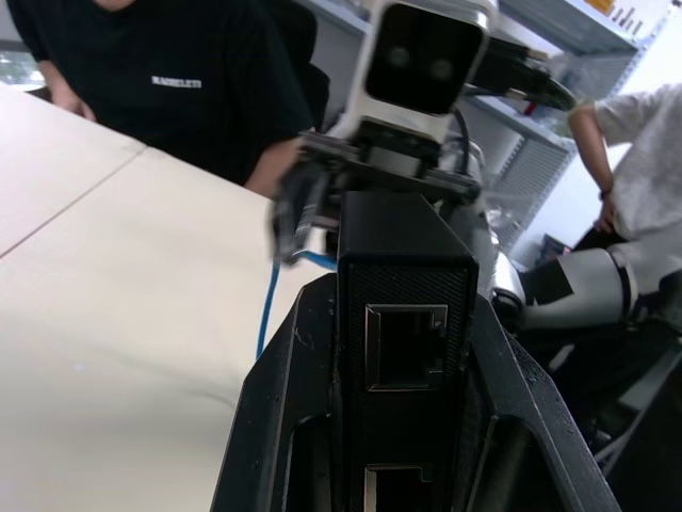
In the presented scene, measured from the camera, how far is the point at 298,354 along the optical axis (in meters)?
0.07

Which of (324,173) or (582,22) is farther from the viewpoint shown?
(582,22)

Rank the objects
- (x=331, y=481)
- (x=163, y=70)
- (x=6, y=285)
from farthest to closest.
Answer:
(x=163, y=70)
(x=6, y=285)
(x=331, y=481)

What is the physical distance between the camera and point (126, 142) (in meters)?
0.71

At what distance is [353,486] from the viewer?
0.07 meters

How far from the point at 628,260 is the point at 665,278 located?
0.03 metres

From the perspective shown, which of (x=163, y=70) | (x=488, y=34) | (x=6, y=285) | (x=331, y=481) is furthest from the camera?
(x=163, y=70)

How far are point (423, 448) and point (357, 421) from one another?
0.01 metres

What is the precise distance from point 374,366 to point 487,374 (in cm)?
1.7

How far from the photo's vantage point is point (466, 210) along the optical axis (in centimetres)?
18.6

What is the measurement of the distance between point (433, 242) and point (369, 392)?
2.7cm

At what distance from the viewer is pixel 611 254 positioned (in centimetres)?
33.6

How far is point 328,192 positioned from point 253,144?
69.8cm

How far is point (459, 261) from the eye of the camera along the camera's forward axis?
0.216ft

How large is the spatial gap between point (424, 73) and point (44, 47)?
3.282 ft

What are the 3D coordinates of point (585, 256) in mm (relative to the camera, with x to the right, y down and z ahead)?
(200, -1, 341)

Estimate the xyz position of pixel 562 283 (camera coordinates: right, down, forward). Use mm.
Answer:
(173, 20, 326)

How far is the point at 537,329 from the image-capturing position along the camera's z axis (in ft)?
1.05

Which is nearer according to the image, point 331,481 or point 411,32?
point 331,481

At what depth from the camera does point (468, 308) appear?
0.07 meters

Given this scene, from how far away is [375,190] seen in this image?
0.17 meters

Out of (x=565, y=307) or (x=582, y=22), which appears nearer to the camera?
(x=565, y=307)

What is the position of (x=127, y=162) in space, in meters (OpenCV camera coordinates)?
(-0.313, -0.140, 0.610)
